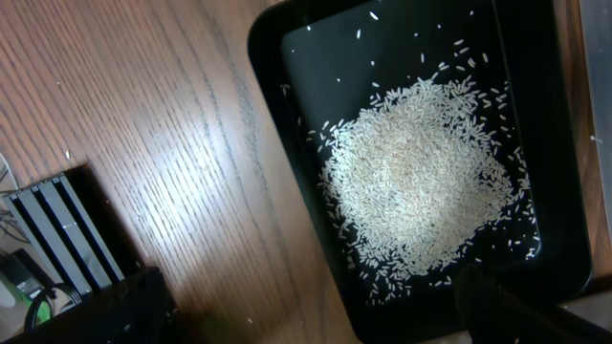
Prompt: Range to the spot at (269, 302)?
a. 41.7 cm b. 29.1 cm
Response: b. 29.1 cm

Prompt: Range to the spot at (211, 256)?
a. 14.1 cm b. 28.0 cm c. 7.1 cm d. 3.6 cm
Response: b. 28.0 cm

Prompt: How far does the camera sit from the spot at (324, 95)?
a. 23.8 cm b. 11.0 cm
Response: a. 23.8 cm

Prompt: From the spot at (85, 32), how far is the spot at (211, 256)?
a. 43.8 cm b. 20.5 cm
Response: b. 20.5 cm

